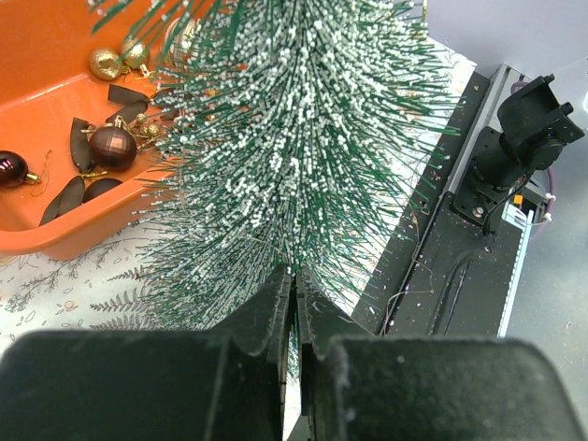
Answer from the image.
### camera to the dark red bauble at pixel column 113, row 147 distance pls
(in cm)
38.7

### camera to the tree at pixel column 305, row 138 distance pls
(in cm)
12.2

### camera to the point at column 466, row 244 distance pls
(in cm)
47.6

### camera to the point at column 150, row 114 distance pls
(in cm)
45.4

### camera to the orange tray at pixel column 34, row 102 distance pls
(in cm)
43.7

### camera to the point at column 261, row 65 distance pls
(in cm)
11.5

